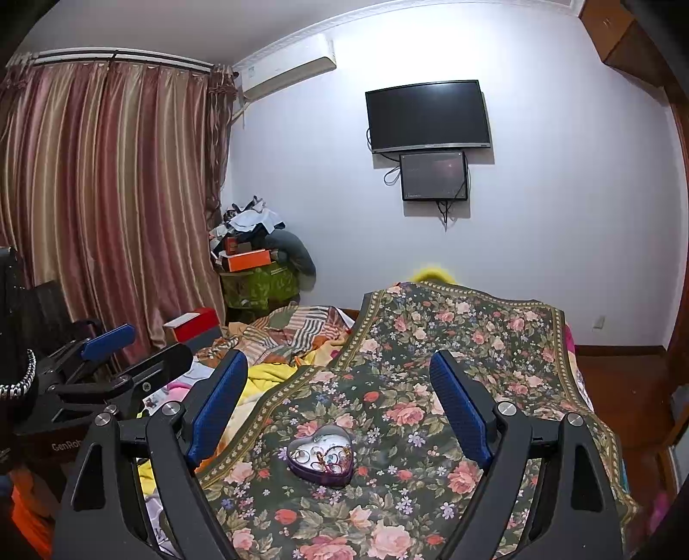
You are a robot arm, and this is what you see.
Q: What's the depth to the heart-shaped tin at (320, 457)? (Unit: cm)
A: about 33.2 cm
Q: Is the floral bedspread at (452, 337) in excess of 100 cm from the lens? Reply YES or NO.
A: NO
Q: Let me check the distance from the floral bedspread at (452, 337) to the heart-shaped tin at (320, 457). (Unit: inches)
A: about 22.3 in
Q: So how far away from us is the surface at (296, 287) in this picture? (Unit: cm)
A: about 206.2 cm
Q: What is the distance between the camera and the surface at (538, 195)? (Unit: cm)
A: about 115.6 cm
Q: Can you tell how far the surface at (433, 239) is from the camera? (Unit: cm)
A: about 155.9 cm
